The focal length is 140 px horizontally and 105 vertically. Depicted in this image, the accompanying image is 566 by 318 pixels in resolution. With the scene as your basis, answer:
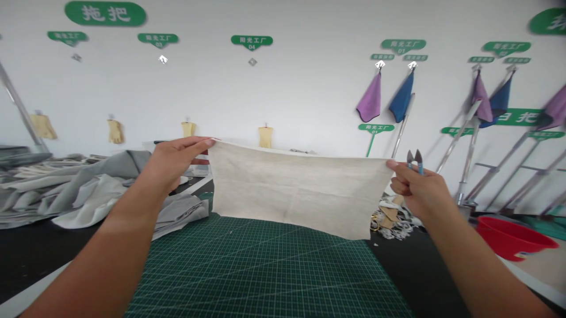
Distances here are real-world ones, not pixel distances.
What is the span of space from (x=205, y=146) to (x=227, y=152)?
0.145ft

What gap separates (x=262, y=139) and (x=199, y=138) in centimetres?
112.0

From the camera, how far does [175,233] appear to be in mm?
398

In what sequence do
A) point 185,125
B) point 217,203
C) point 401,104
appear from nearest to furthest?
point 217,203 → point 401,104 → point 185,125

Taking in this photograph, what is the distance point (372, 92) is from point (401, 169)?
49.59 inches

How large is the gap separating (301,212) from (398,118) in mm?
1493

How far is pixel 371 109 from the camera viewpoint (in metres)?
1.178

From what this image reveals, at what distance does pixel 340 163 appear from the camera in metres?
0.301

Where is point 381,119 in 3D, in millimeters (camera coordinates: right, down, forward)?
(928, -463, 1235)

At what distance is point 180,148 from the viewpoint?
25.2 centimetres

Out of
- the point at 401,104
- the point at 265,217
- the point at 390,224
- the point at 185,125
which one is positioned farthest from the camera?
the point at 185,125

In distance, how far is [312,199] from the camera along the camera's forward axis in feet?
1.095

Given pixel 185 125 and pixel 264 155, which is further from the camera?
pixel 185 125

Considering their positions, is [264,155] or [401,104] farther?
[401,104]

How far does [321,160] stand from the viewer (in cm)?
29.8

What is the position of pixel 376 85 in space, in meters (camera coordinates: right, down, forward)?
(0.785, -0.789, 1.108)

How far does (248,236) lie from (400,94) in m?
1.681

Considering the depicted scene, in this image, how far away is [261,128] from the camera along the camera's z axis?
4.364ft

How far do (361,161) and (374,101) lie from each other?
4.056ft

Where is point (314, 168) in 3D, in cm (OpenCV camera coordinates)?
(7.7, 3.2, 30.6)

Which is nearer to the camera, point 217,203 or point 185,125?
point 217,203

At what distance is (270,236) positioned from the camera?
397 mm

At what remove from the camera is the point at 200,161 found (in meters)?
0.289
